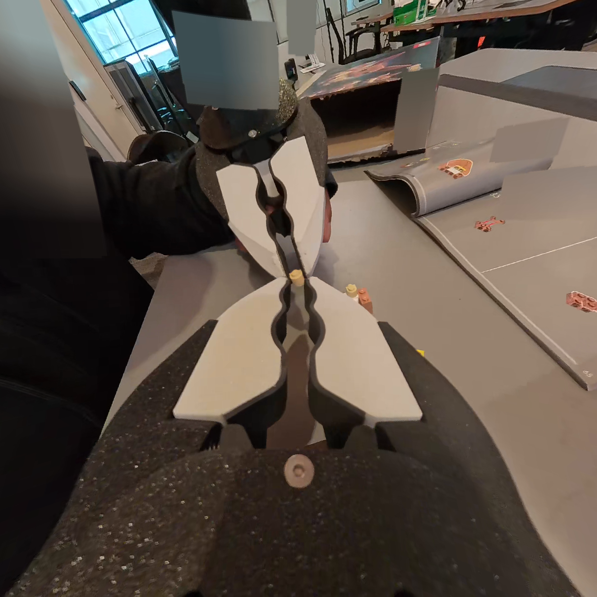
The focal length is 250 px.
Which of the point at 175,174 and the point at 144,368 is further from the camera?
the point at 175,174

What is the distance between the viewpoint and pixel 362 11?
4453 millimetres

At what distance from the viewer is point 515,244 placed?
20.8cm

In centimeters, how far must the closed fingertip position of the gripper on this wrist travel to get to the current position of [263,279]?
13.4

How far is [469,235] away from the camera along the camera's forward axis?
0.23m

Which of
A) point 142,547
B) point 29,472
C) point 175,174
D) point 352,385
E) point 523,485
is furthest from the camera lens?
point 175,174

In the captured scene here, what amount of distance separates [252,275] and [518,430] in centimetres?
24.6

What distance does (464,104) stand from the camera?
1.415ft

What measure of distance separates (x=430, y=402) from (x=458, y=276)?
176 mm

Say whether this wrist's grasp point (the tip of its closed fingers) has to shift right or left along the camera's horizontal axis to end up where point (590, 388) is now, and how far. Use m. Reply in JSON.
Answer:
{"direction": "right", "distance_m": 0.158}

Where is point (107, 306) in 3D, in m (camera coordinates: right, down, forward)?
(-0.193, 0.008, 0.253)

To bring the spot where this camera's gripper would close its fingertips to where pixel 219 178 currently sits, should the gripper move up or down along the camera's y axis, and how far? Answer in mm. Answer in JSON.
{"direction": "up", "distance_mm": 73}

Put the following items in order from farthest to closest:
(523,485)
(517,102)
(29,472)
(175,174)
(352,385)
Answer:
1. (517,102)
2. (175,174)
3. (29,472)
4. (523,485)
5. (352,385)

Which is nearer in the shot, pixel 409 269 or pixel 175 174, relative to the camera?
pixel 409 269

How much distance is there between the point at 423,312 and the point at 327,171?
0.420 ft

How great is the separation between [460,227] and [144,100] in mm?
1836

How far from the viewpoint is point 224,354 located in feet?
0.26

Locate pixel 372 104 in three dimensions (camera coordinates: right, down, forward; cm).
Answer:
(16.4, -43.0, 55.6)

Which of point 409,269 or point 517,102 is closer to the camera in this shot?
point 409,269

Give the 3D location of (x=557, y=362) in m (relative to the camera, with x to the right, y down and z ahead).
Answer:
(0.154, 0.038, 0.149)

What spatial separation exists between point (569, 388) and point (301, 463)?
0.570 ft

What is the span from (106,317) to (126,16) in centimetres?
635.6

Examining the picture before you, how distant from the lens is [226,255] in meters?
0.32

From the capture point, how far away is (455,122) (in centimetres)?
39.5

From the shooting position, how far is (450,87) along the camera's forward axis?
0.51 m

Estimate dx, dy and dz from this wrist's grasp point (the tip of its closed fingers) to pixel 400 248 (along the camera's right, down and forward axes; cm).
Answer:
(10.1, -4.0, 10.2)

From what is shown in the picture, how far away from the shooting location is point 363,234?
0.905ft
